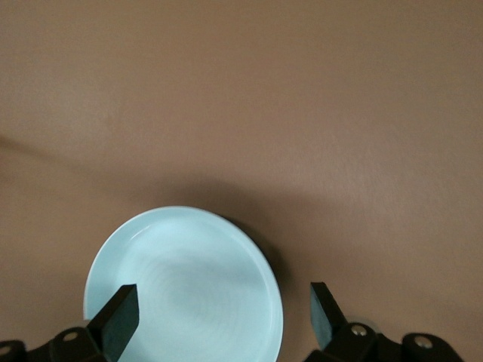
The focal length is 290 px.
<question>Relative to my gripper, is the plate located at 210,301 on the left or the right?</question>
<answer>left</answer>
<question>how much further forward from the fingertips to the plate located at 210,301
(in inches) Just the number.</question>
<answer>3.8</answer>
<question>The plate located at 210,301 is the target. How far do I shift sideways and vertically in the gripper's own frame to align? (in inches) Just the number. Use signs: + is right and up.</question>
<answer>[-0.7, -2.4]</answer>
